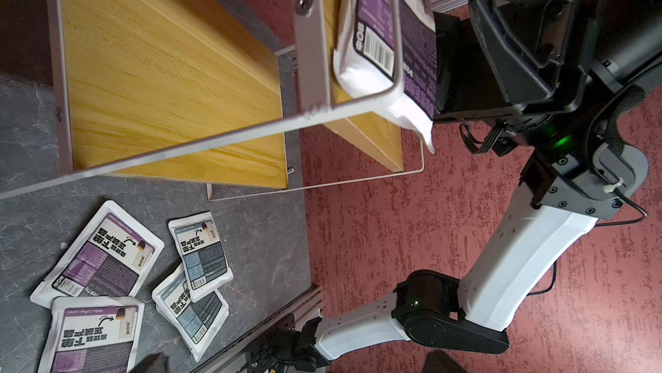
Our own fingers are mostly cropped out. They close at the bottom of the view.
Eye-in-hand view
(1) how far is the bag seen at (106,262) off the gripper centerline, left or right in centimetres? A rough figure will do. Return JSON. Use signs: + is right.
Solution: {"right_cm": -23}
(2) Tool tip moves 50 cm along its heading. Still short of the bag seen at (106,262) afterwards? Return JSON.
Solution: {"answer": false}
